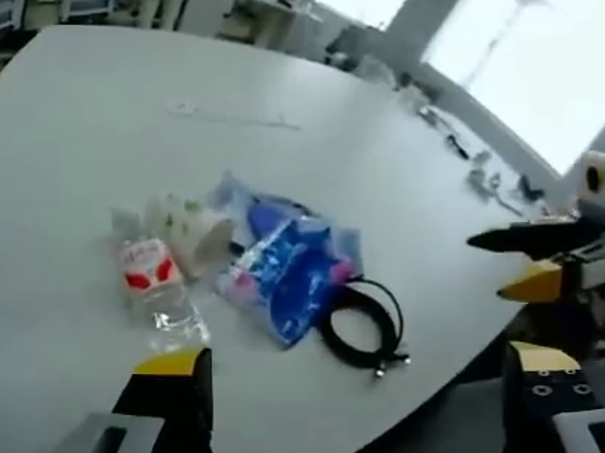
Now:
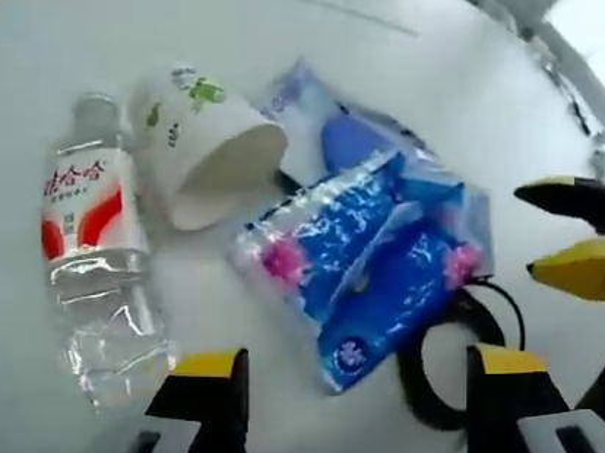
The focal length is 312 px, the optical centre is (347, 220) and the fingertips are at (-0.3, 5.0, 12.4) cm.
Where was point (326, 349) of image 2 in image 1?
[277, 325]
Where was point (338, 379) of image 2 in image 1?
[287, 339]
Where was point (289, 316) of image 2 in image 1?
[255, 313]
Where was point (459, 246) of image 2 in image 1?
[338, 262]
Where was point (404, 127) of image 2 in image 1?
[295, 203]
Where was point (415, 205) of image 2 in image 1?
[305, 244]
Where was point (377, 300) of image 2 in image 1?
[295, 297]
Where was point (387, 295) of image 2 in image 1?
[300, 294]
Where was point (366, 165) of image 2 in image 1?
[276, 229]
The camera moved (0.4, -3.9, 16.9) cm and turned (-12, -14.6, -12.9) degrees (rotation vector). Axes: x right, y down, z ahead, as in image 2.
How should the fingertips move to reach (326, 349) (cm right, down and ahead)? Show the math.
Match in image 1: (277, 325)
Lens distortion: small
Without the rotation = (277, 325) rotated by (12, 14.6, 12.9) degrees = (346, 246)
Parallax in y = 246 − 349 = -103 px
Pixels from centre = 246 − 220 = 26 px
Depth = (focal length × move down − pixels from centre × move ahead) / parallax = (312 × (-3.9) − 26 × 16.9) / (-103) = (-1216.8 − 439.4) / (-103) = -1656.2 / (-103) = 16.1 cm
Right of the camera ≈ -1.2 cm
Down from the camera ≈ 7.1 cm
Offset = (right, down, depth) − fingertips = (-1.2, 7.1, 16.1) − (-0.3, 5.0, 12.4) = (-0.9, 2.1, 3.7) cm
Between the fingers? no
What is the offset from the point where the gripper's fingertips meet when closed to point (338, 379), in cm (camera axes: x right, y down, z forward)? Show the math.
Match in image 1: (287, 339)
Lens distortion: large, but it has little effect on this depth
Without the rotation = (287, 339) rotated by (12, 14.6, 12.9) degrees = (352, 261)
Parallax in y = 261 − 379 = -118 px
Pixels from centre = 261 − 220 = 41 px
Depth = (focal length × move down − pixels from centre × move ahead) / parallax = (312 × (-3.9) − 41 × 16.9) / (-118) = (-1216.8 − 692.9) / (-118) = -1909.7 / (-118) = 16.2 cm
Right of the camera ≈ -0.5 cm
Down from the camera ≈ 9.1 cm
Offset = (right, down, depth) − fingertips = (-0.5, 9.1, 16.2) − (-0.3, 5.0, 12.4) = (-0.2, 4.1, 3.8) cm
Between the fingers? no
